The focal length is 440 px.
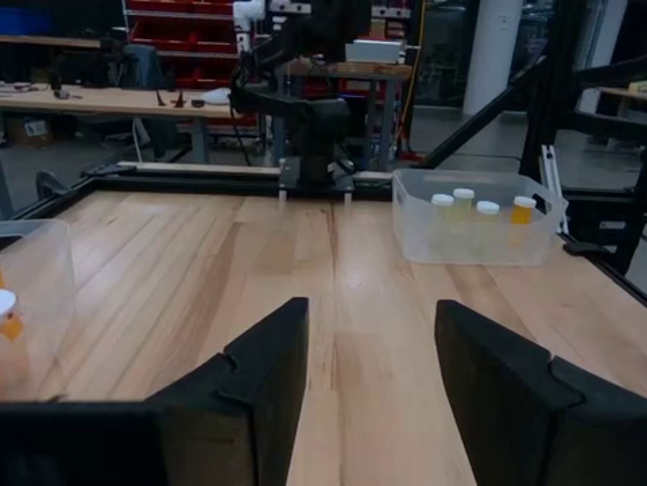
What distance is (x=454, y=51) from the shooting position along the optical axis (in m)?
4.072

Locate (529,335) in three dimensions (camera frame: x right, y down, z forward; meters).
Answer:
(0.195, 0.088, 0.405)

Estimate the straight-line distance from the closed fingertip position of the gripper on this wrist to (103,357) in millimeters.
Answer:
312

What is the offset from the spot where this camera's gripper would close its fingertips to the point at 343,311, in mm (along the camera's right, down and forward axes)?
(5, 47, 319)

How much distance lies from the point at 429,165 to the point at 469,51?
3916 millimetres

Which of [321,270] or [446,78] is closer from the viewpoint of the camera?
[321,270]

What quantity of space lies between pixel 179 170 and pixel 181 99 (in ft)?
4.384

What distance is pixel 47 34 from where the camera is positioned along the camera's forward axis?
3.061 metres

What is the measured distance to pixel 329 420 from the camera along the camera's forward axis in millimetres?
302

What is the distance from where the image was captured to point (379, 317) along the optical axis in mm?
419

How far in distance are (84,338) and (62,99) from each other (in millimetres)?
1919

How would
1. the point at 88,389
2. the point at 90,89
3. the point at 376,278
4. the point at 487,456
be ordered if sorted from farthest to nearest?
1. the point at 90,89
2. the point at 376,278
3. the point at 88,389
4. the point at 487,456

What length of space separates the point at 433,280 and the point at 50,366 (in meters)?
0.371

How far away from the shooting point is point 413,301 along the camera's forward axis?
45.1 centimetres

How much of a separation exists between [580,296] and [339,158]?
1.376 feet

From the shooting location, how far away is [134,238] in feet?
1.805

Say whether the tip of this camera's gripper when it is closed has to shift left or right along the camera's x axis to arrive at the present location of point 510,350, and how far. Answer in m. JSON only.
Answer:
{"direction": "right", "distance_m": 0.018}

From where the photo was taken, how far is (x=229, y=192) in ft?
2.364

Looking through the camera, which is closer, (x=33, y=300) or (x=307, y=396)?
(x=307, y=396)

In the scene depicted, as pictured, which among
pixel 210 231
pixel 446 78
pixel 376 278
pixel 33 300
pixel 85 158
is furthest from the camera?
pixel 446 78

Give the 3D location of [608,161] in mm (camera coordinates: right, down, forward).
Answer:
(2366, -676, 3505)

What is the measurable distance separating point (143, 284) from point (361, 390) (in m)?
0.255

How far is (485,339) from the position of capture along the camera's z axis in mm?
80

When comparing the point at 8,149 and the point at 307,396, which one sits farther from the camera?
the point at 8,149

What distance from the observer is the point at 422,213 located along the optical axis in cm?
49.8

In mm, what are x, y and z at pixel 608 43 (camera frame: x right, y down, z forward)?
(2531, -1764, 3749)

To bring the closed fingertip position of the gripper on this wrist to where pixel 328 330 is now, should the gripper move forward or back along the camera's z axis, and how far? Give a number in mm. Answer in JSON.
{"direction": "forward", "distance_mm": 290}
